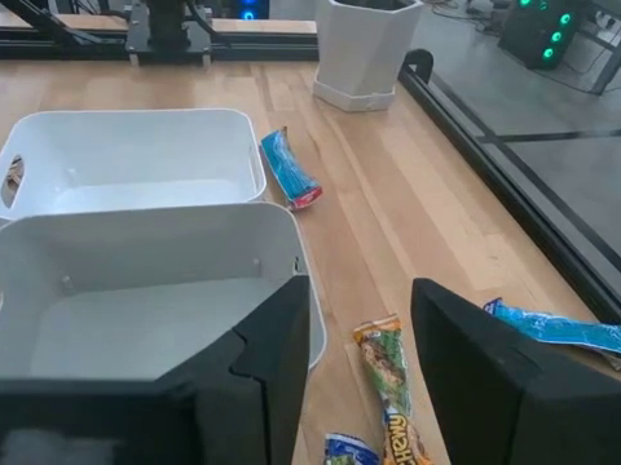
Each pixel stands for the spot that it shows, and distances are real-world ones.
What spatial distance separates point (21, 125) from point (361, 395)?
35.3 cm

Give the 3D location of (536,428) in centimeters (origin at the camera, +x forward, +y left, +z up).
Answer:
(5.4, -3.0, -2.6)

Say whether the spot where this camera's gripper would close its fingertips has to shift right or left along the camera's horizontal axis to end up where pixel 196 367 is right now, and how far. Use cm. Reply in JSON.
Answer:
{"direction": "left", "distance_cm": 2.9}

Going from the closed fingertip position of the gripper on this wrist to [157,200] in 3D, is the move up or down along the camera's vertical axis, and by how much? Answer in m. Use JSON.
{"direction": "up", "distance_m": 0.050}

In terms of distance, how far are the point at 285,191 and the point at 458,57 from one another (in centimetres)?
348.8

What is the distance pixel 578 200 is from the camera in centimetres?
205.4

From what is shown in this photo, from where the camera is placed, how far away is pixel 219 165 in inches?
17.52

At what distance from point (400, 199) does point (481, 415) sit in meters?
0.422

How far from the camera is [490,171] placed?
1.676 ft

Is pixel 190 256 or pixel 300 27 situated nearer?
pixel 190 256

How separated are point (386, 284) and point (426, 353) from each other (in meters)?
0.295

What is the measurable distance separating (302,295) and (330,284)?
0.286 m

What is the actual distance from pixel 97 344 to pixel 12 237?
0.307ft

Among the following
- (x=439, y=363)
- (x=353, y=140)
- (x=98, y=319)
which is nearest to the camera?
(x=439, y=363)

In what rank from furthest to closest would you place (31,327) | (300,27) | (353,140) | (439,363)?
1. (300,27)
2. (353,140)
3. (31,327)
4. (439,363)

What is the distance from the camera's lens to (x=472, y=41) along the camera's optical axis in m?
3.695

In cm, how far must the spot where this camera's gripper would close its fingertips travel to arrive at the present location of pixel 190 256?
24.7

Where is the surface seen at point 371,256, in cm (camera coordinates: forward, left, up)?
(40.7, -6.0, -2.3)

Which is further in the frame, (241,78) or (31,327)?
(241,78)

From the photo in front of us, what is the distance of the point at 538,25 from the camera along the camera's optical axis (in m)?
3.298

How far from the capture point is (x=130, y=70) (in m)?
0.632

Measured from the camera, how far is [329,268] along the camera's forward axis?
390mm

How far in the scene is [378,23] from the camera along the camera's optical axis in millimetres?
518

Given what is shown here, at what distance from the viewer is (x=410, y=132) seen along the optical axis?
590 millimetres

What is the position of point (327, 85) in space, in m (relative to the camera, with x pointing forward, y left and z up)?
(0.611, -0.026, 0.217)

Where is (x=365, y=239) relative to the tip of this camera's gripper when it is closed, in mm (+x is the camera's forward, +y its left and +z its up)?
(313, -43, 11)

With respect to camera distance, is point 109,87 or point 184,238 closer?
point 184,238
